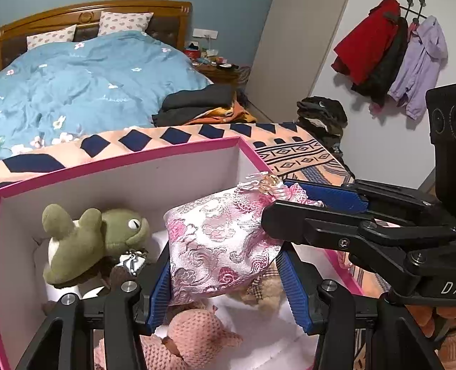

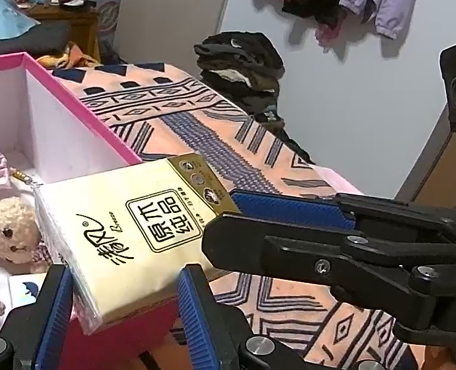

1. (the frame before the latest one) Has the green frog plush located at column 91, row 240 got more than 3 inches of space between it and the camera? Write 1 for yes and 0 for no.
1
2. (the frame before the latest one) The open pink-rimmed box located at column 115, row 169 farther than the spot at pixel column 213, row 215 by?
about 3.5 inches
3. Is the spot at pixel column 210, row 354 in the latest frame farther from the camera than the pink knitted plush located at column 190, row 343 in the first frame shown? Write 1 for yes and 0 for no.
0
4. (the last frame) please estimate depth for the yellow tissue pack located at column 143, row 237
about 4.8 inches
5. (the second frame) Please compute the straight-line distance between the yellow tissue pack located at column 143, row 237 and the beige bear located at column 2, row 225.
about 5.6 inches
